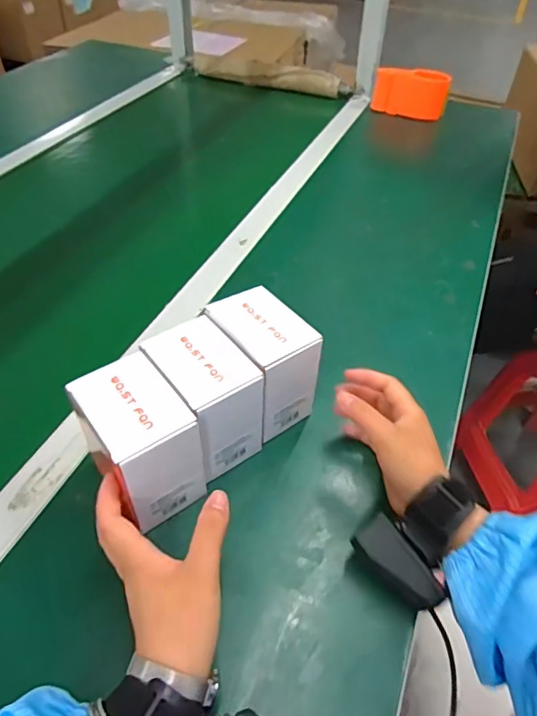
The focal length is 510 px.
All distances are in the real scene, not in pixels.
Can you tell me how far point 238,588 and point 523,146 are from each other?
1.426 meters

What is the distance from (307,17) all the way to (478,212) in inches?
67.38

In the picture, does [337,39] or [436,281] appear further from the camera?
[337,39]

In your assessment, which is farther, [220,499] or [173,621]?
[220,499]

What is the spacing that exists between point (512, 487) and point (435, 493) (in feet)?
2.742

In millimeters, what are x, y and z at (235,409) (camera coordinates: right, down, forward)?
(-25, 41, 396)

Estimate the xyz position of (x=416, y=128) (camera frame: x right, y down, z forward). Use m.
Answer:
(0.301, -0.465, 1.026)

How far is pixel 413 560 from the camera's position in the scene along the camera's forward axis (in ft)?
1.170

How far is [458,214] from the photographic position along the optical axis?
29.38 inches

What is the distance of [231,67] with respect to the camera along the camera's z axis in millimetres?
1153

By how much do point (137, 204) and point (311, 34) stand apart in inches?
52.31

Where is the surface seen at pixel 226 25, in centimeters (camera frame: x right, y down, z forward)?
(-16.4, -130.2, 198.1)

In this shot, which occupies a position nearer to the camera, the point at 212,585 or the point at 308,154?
the point at 212,585

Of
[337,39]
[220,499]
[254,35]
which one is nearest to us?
[220,499]

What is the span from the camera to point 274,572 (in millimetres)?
413

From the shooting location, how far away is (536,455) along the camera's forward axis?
132.6 cm

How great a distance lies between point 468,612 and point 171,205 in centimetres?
114.3

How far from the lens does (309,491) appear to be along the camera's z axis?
46.1cm

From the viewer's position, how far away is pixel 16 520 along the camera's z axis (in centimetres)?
40.5

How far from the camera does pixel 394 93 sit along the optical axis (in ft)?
3.289

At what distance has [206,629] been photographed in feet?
0.955

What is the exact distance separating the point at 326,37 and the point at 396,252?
1.806 meters

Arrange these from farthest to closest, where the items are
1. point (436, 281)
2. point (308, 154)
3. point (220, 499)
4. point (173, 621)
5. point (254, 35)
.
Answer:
point (254, 35) → point (308, 154) → point (436, 281) → point (220, 499) → point (173, 621)
